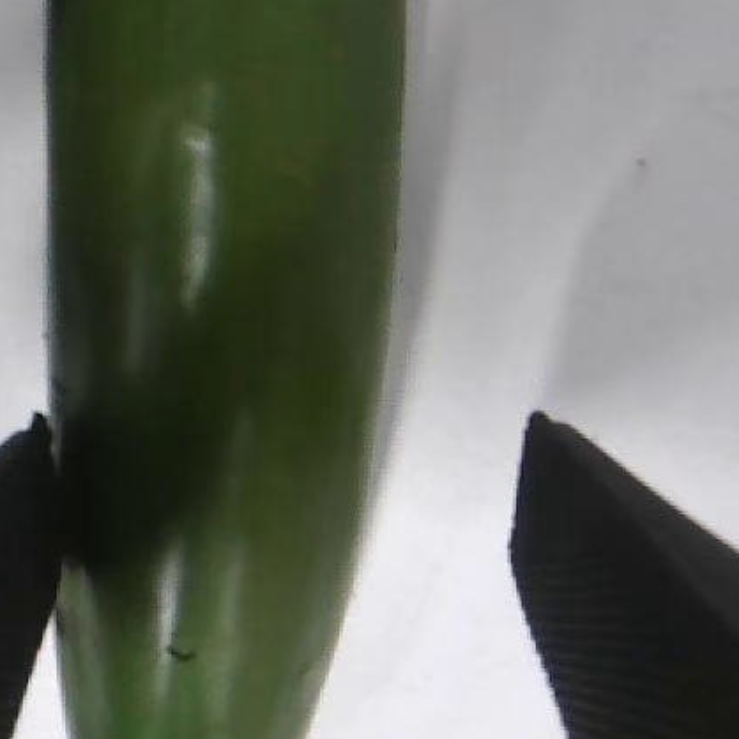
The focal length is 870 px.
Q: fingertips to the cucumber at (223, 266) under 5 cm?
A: yes
